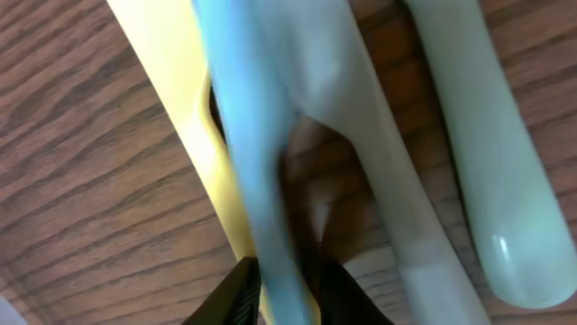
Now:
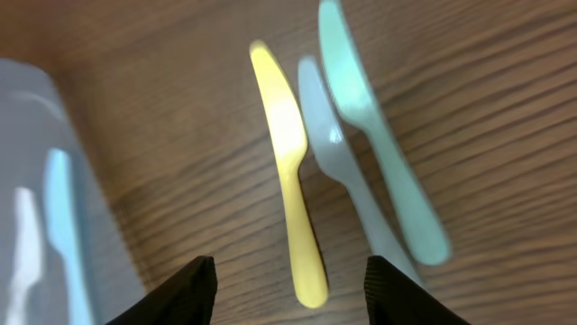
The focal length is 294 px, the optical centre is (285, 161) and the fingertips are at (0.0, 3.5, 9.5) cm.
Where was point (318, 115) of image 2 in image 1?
out of view
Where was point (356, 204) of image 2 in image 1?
[375, 185]
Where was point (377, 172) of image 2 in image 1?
[432, 109]
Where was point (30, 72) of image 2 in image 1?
out of view
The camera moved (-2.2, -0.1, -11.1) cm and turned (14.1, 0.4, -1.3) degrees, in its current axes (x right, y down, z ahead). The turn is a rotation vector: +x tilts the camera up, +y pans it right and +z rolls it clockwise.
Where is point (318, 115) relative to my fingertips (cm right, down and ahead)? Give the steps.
Same point in image 1: out of view, so can't triangulate
Estimated depth ≈ 18.3 cm
Right of the camera = (x - centre x) · depth / focal length = (318 - 285) · 18.3 / 294 = 2.1 cm
Down from the camera = (y - centre y) · depth / focal length = (115 - 161) · 18.3 / 294 = -2.9 cm
Offset = (right, down, depth) - fingertips = (2.1, -2.9, 18.3) - (0.0, 3.5, 9.5) = (2.1, -6.4, 8.8) cm
Between the fingers? no
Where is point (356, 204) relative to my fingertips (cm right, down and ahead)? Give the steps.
Same point in image 1: (375, 185)
Lens distortion: small
Without the rotation = (375, 185) rotated by (-14.1, -0.4, 1.3) degrees = (376, 263)
Disparity in y = 263 - 204 = 59 px
Pixels from centre = 263 - 161 = 102 px
Depth = (focal length · move down - pixels from centre · move ahead) / disparity = (294 · (-0.1) - 102 · (-11.1)) / 59 = (-29.4 - (-1132.2)) / 59 = 1102.8 / 59 = 18.7 cm
Right of the camera = (x - centre x) · depth / focal length = (356 - 285) · 18.7 / 294 = 4.5 cm
Down from the camera = (y - centre y) · depth / focal length = (204 - 161) · 18.7 / 294 = 2.7 cm
Offset = (right, down, depth) - fingertips = (4.5, 2.7, 18.7) - (0.0, 3.5, 9.5) = (4.5, -0.8, 9.2) cm
Between the fingers? no
